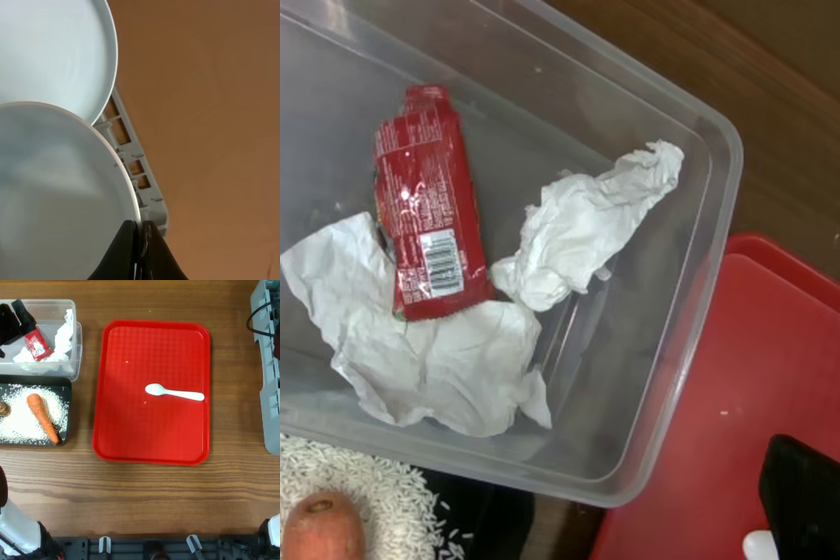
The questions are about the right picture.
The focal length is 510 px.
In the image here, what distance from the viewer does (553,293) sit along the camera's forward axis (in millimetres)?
280

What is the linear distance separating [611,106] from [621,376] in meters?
0.136

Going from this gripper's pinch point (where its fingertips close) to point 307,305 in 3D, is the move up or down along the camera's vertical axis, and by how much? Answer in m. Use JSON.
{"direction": "up", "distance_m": 0.021}

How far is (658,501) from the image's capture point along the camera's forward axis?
0.346m

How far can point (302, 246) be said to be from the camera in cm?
23.7

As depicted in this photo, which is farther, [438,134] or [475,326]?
[475,326]

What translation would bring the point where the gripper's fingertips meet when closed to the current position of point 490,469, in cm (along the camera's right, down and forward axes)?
(-2.1, 4.5, 11.5)

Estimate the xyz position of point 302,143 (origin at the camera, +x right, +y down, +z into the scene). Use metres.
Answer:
(-0.134, -0.071, 0.252)

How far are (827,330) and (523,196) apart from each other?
0.904 ft

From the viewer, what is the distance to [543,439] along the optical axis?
280mm

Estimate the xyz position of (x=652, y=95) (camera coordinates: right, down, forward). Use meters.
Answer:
(0.042, -0.084, 0.233)

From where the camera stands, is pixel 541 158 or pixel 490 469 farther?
pixel 541 158

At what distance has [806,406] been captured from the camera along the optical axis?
0.406 metres

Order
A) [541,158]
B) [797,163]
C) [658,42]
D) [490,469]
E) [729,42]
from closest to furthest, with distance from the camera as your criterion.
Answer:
[490,469] < [541,158] < [658,42] < [729,42] < [797,163]

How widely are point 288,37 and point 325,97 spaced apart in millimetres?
34

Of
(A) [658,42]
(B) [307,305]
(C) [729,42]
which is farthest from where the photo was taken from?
(C) [729,42]

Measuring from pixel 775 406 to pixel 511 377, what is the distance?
0.233 meters

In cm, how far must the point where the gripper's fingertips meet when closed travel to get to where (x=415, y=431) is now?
13.9

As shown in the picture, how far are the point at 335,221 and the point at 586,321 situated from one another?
15.8 centimetres

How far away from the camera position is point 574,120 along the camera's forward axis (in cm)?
28.8

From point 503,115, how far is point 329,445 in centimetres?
20.8

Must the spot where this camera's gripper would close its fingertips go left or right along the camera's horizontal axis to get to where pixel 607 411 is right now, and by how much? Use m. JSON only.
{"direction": "right", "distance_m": 0.033}

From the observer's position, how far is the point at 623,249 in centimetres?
30.2

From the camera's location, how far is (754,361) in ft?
1.257

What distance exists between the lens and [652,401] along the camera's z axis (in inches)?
9.18

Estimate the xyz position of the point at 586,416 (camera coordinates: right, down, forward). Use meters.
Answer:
(0.015, 0.075, 0.281)
